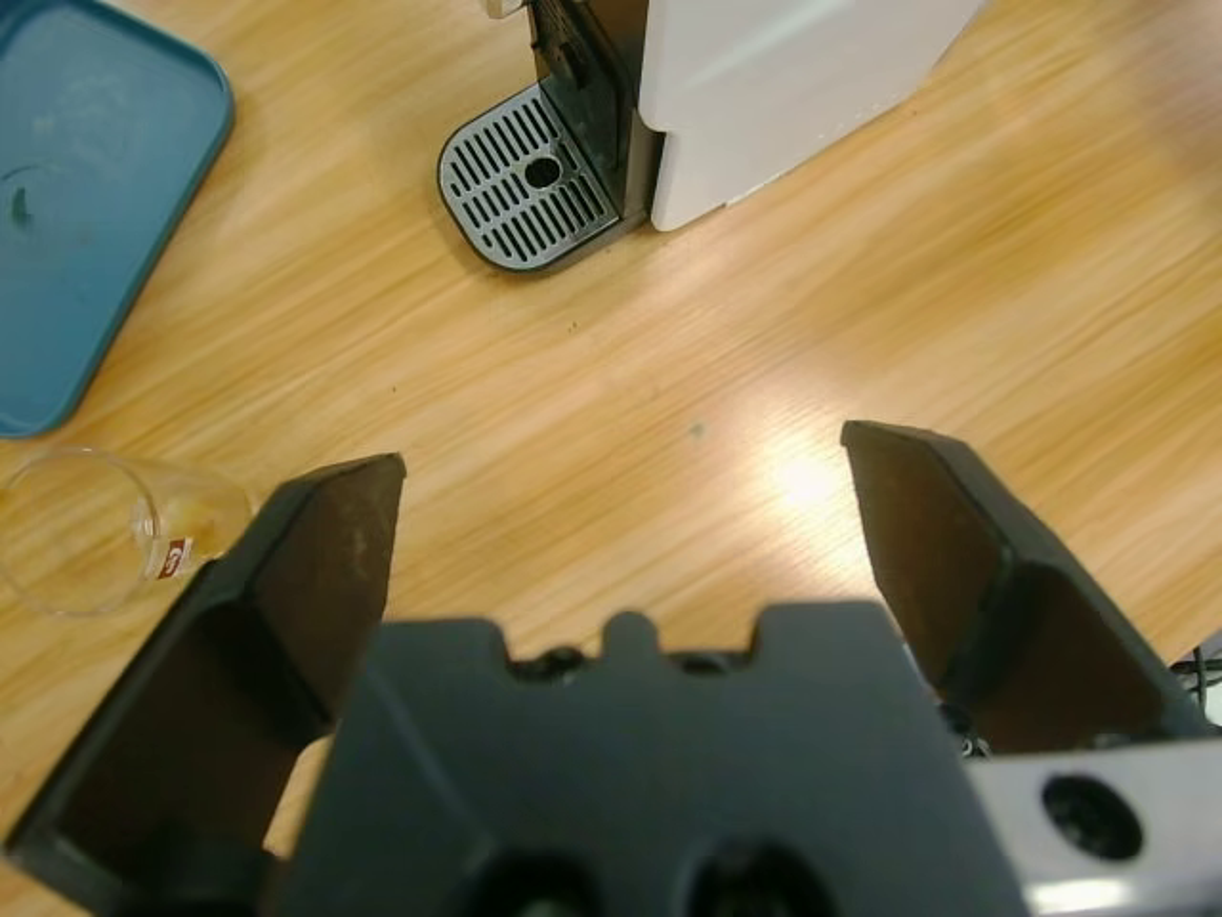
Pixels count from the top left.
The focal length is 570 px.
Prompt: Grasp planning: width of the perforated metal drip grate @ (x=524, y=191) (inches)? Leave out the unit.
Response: 2.9

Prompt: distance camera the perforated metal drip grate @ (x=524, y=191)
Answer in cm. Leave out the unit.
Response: 29.8

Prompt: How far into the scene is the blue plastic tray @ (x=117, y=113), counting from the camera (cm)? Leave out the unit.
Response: 30.6

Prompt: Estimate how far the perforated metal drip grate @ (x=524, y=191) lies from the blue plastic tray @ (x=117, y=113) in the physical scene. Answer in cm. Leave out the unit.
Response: 23.9

